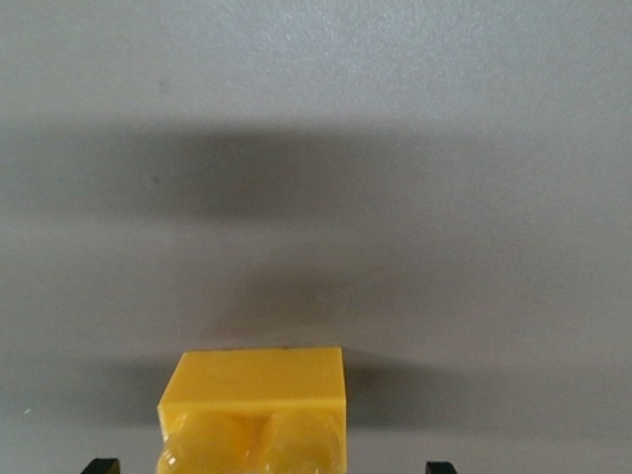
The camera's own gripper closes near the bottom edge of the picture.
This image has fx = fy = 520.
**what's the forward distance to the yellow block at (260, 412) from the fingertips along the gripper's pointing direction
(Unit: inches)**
0.3

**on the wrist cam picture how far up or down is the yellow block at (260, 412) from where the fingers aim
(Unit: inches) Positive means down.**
-0.7

